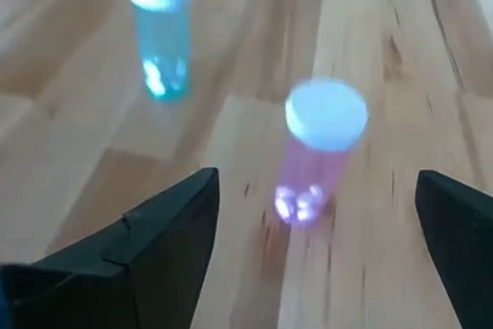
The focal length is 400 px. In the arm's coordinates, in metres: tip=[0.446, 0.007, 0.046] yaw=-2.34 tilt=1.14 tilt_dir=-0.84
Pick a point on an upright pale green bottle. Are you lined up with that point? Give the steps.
Upright pale green bottle: pixel (160, 29)
Spot straight below the gripper: (294, 281)
Error right in the picture ≈ -0.066 m
Error up in the picture ≈ 0.086 m
Picture right, in the arm's axes = (cos(yaw), sin(yaw)) = (cos(-2.34), sin(-2.34)) = (-0.696, -0.718)
Picture up, in the arm's axes = (-sin(yaw), cos(yaw)) = (0.718, -0.696)
Move = error right · picture right + error up · picture up = -0.066 · (-0.696, -0.718) + 0.086 · (0.718, -0.696) = (0.108, -0.012) m
New position = tip + move = (0.446, 0.007) + (0.108, -0.012) = (0.554, -0.005) m
Length of the move = √(0.108² + (-0.012)²) = 0.109 m
Lined up (within 0.02 m)? 0.109 ≥ 0.02, so no
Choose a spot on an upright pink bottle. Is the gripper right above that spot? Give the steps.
Upright pink bottle: pixel (318, 146)
Spot straight below the gripper: (294, 281)
Error right in the picture ≈ -0.001 m
Error up in the picture ≈ 0.017 m
Picture right, in the arm's axes = (cos(yaw), sin(yaw)) = (cos(-2.34), sin(-2.34)) = (-0.696, -0.718)
Picture up, in the arm's axes = (-sin(yaw), cos(yaw)) = (0.718, -0.696)
Move = error right · picture right + error up · picture up = -0.001 · (-0.696, -0.718) + 0.017 · (0.718, -0.696) = (0.013, -0.011) m
New position = tip + move = (0.446, 0.007) + (0.013, -0.011) = (0.459, -0.004) m
Length of the move = √(0.013² + (-0.011)²) = 0.017 m
Lined up (within 0.02 m)? 0.017 < 0.02, so yes
